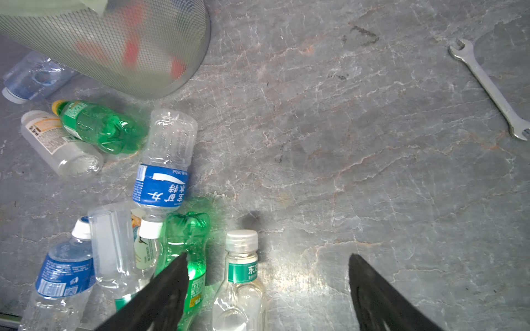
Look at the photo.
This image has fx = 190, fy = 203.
| L/R of the wrench w.r.t. gripper | right |
| fingertip distance (the back green bottle near (107, 129)) | 0.305 meters |
| the wrench range from camera | 0.228 meters |
| Wrist-cam up/down from the gripper's centerline toward the wrench | up |
